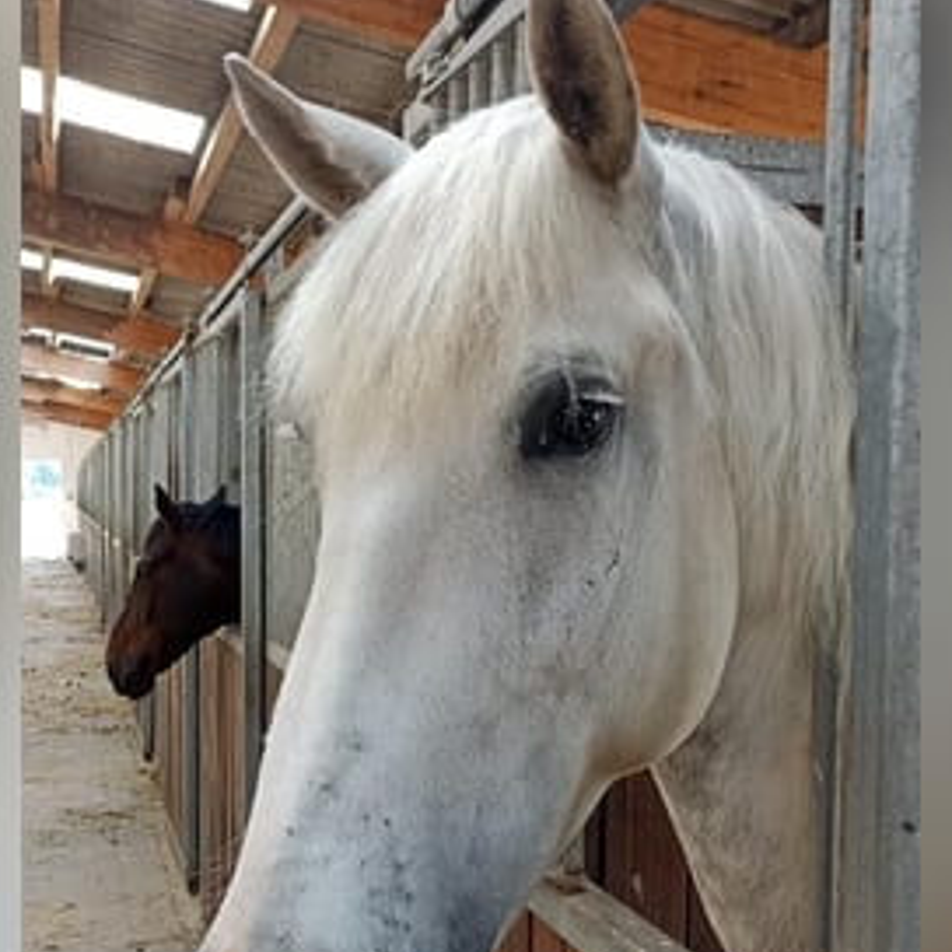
In camera coordinates, the white horse @ <523, 572> has a depth of 82cm.
